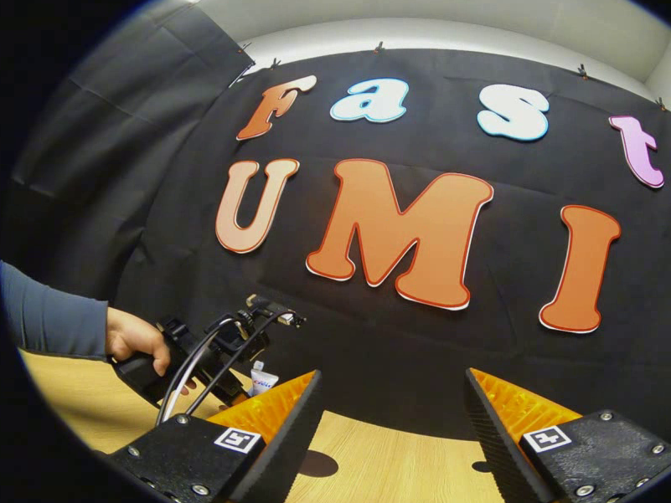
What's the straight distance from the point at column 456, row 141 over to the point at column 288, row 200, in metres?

0.434m.

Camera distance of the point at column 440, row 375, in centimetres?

46.1cm.

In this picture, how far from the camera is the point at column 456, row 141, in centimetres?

50.8cm.

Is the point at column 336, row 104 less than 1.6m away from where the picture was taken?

Yep.

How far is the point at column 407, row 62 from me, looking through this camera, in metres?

0.621m.

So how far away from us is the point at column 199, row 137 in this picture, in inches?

34.8in.

